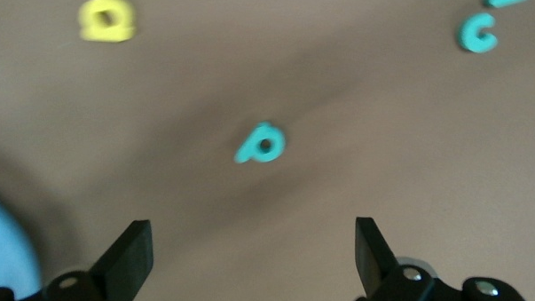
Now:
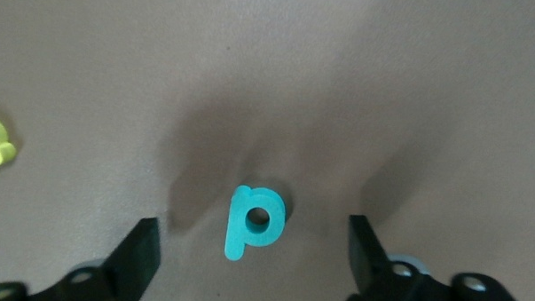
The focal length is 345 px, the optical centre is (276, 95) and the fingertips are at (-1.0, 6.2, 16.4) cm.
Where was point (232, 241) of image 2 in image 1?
[242, 154]
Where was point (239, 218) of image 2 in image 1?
[251, 143]
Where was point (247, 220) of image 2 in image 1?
[256, 145]
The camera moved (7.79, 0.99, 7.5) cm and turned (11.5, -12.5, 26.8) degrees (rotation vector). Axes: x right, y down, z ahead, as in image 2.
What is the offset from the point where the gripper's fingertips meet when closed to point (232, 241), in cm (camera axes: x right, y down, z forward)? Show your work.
Match in image 1: (242, 154)
Lens distortion: small
With the camera's turn undone = (242, 154) rotated by (-11.5, 12.5, -26.8) degrees = (365, 219)
Shift in x = 365 − 232 = 133 px
Pixels from centre = 365 − 276 = 89 px
Depth = (focal length × move right − pixels from centre × move ahead) ÷ shift = (345 × 7.79 − 89 × 7.5) ÷ 133 = (2687.55 − 667.5) ÷ 133 = 2020.05 ÷ 133 = 15.2 cm
Right of the camera = (x − centre x) × depth ÷ focal length = (232 − 276) × 15.2 ÷ 345 = -1.9 cm
Down from the camera = (y − centre y) × depth ÷ focal length = (241 − 95) × 15.2 ÷ 345 = 6.4 cm
Offset = (right, down, depth) − fingertips = (-1.9, 6.4, 15.2) − (-1.0, 6.2, 16.4) = (-0.9, 0.2, -1.2) cm
Between the fingers? yes
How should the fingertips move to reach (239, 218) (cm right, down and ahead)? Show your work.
Match in image 1: (251, 143)
Lens distortion: small
With the camera's turn undone = (251, 143) rotated by (-11.5, 12.5, -26.8) degrees = (368, 204)
Shift in x = 368 − 239 = 129 px
Pixels from centre = 368 − 276 = 92 px
Depth = (focal length × move right − pixels from centre × move ahead) ÷ shift = (345 × 7.79 − 92 × 7.5) ÷ 129 = (2687.55 − 690) ÷ 129 = 1997.55 ÷ 129 = 15.5 cm
Right of the camera = (x − centre x) × depth ÷ focal length = (239 − 276) × 15.5 ÷ 345 = -1.7 cm
Down from the camera = (y − centre y) × depth ÷ focal length = (218 − 95) × 15.5 ÷ 345 = 5.5 cm
Offset = (right, down, depth) − fingertips = (-1.7, 5.5, 15.5) − (-1.0, 6.2, 16.4) = (-0.7, -0.7, -0.9) cm
Between the fingers? yes
